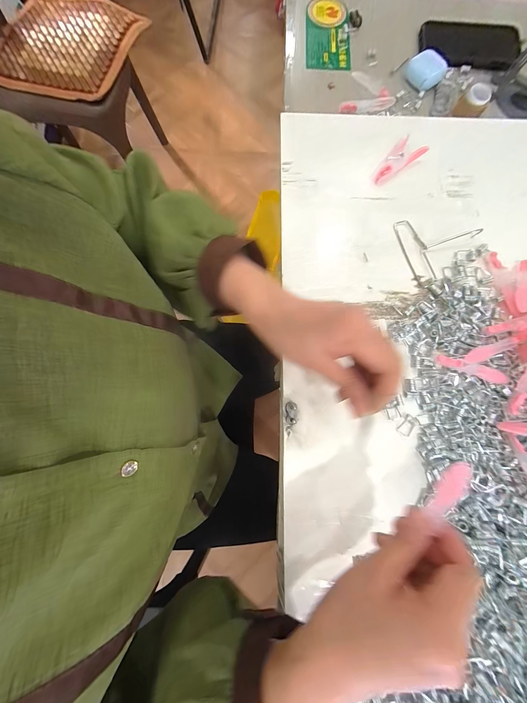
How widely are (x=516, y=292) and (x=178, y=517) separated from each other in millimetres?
429

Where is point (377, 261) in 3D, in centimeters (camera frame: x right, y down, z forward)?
(14.0, -11.1, 31.0)

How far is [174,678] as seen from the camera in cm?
17.7

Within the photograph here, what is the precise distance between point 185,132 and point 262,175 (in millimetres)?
455

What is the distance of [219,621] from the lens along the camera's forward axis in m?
0.212

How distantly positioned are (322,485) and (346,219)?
31.4 cm

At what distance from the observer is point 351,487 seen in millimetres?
264

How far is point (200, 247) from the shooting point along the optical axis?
0.232 meters

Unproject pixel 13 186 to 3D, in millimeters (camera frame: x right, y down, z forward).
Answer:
(-144, -95, 145)

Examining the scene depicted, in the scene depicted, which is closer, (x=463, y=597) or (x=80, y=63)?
(x=463, y=597)

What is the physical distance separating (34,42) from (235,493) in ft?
4.718

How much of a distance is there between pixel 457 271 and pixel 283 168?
252 mm

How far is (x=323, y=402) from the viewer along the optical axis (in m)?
0.280

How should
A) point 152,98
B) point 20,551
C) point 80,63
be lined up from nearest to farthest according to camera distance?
1. point 20,551
2. point 80,63
3. point 152,98

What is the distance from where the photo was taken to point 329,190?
326 mm

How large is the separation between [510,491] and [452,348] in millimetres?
147

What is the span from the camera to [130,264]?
20.2 centimetres

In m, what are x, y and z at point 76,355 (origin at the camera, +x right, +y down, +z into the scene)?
(-0.118, 0.002, 0.160)

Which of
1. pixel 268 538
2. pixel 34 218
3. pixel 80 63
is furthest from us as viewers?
pixel 80 63

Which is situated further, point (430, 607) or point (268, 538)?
point (268, 538)

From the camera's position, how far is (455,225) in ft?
1.041

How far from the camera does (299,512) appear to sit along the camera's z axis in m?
0.260

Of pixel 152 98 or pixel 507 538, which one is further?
pixel 152 98
